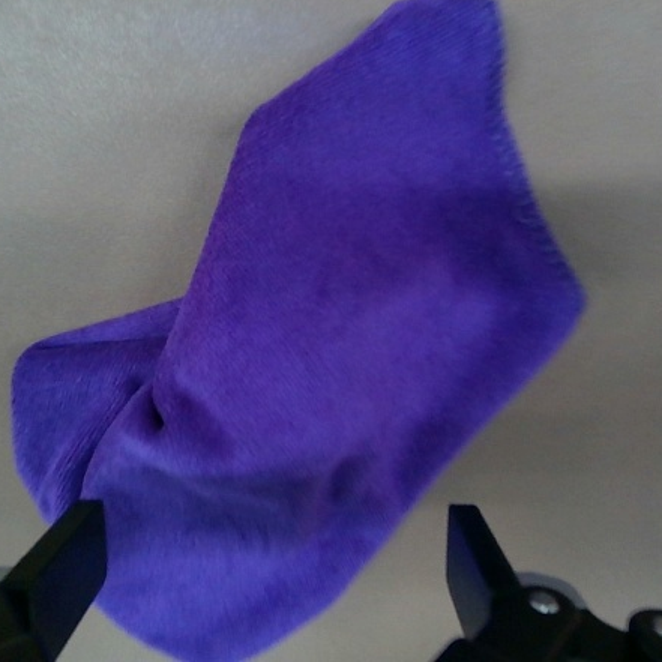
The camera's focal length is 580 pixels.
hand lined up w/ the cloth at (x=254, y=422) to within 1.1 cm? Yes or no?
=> no
